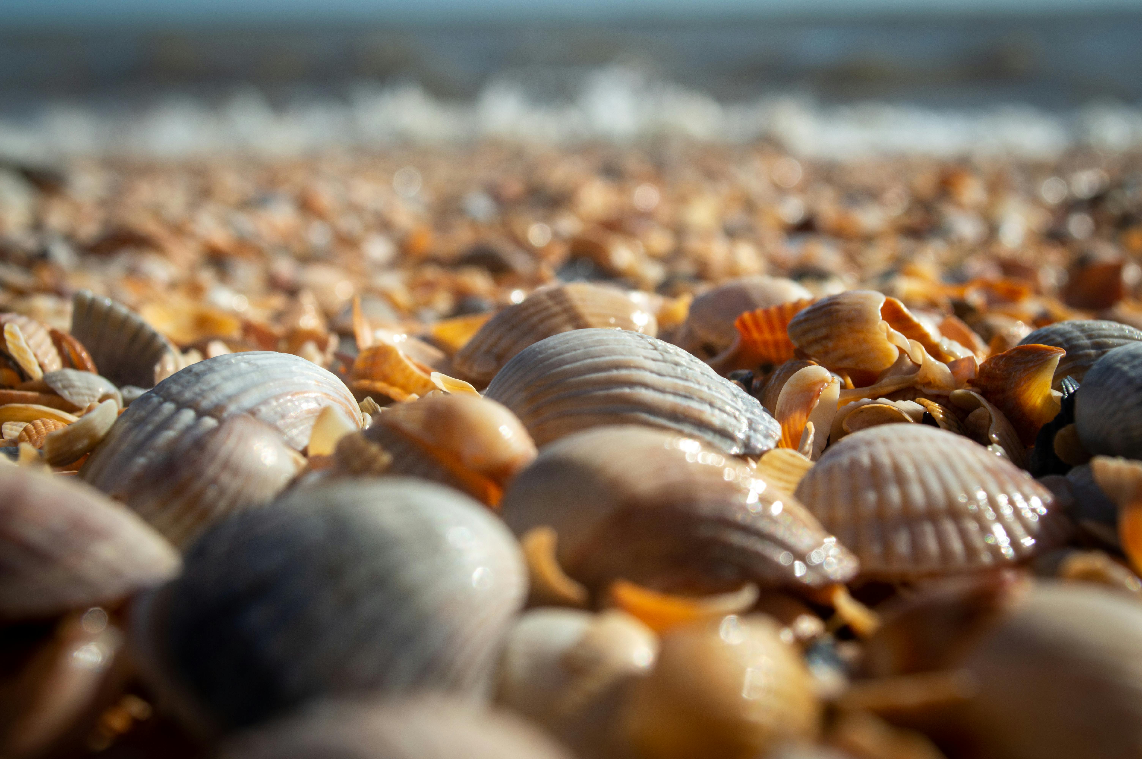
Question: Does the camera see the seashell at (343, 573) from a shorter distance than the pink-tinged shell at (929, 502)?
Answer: yes

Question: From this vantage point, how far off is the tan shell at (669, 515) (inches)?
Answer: 3.9 inches

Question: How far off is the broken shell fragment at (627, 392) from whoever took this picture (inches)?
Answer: 4.8 inches

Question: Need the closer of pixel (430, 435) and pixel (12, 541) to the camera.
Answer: pixel (12, 541)

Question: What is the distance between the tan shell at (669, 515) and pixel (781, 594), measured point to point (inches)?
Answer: 0.5 inches

